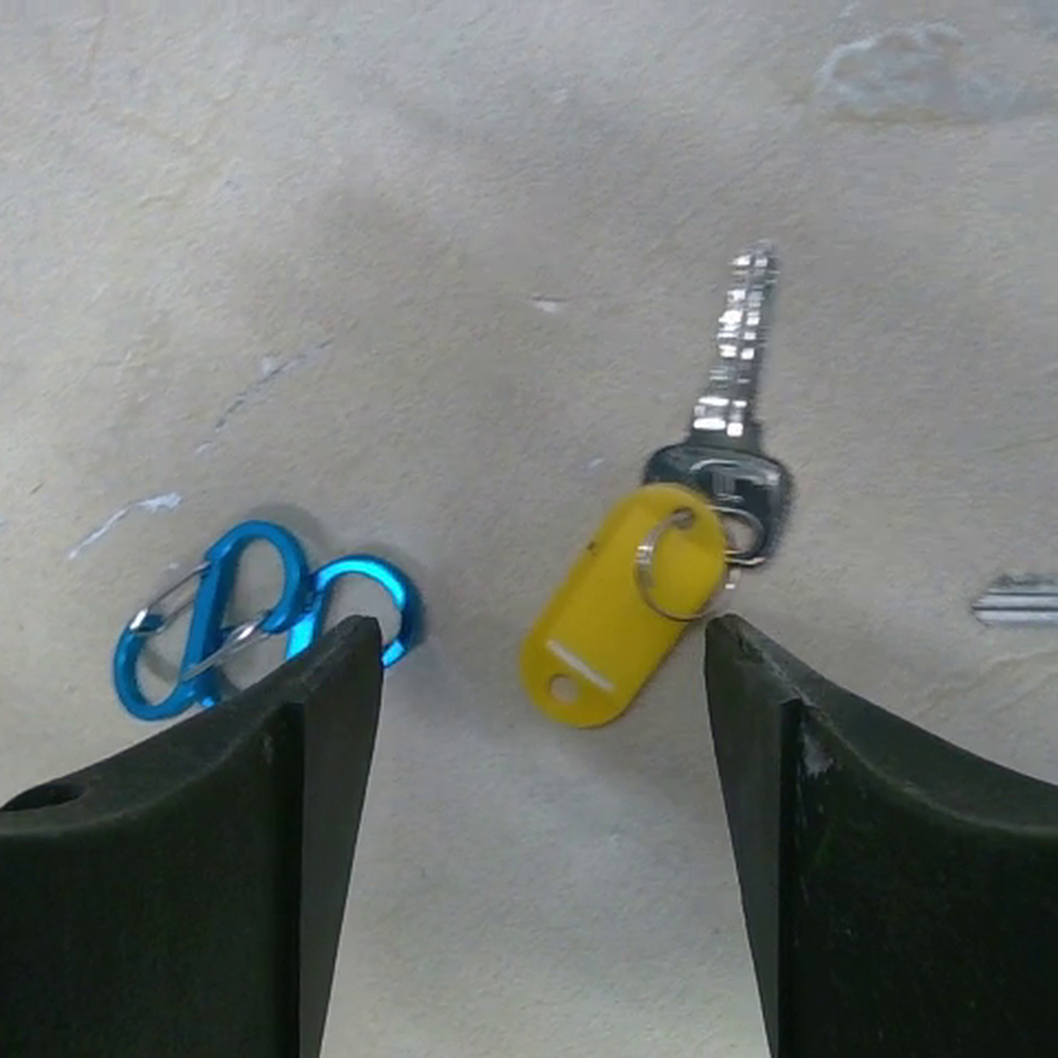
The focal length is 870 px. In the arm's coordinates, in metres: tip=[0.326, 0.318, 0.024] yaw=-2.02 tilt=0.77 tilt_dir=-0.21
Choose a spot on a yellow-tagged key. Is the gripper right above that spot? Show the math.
Yellow-tagged key: at (649, 571)
Spot straight below the gripper: (549, 623)
Offset right in the picture ≈ 0.017 m
Offset up in the picture ≈ 0.010 m
Picture right, in the arm's axes = (cos(yaw), sin(yaw)) = (cos(-2.02), sin(-2.02)) = (-0.434, -0.901)
Picture up, in the arm's axes = (-sin(yaw), cos(yaw)) = (0.901, -0.434)
Move = offset right × picture right + offset up × picture up = 0.017 × (-0.434, -0.901) + 0.010 × (0.901, -0.434) = (0.002, -0.020) m
Target = tip + move = (0.326, 0.318) + (0.002, -0.020) = (0.328, 0.298) m
Length of the move = √(0.002² + (-0.020)²) = 0.02010 m
Lined up (within 0.02 m)? 0.02010 ≥ 0.02, so no
